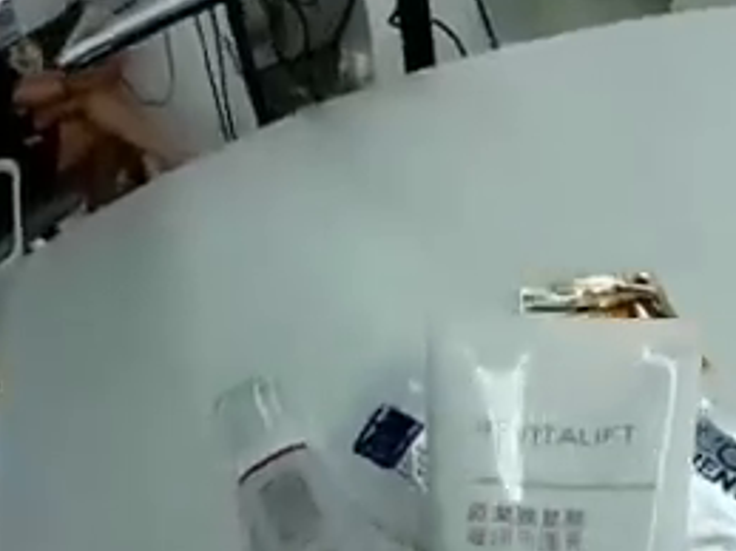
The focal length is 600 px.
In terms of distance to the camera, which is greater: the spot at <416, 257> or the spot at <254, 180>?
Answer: the spot at <254, 180>
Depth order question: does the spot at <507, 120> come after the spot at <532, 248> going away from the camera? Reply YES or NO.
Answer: YES
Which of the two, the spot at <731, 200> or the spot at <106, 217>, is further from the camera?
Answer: the spot at <106, 217>
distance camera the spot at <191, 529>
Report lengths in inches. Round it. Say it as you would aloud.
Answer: eight inches
